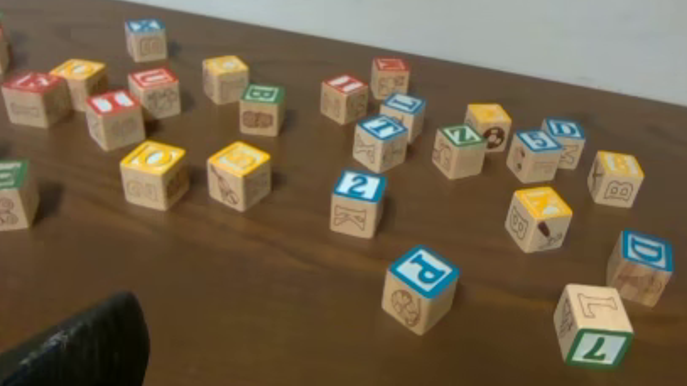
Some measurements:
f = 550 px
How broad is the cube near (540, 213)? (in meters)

0.043 meters

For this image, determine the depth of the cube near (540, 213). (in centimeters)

36.1 centimeters

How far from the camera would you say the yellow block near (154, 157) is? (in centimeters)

34.9 centimeters

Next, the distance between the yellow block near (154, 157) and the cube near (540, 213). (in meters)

0.252 meters

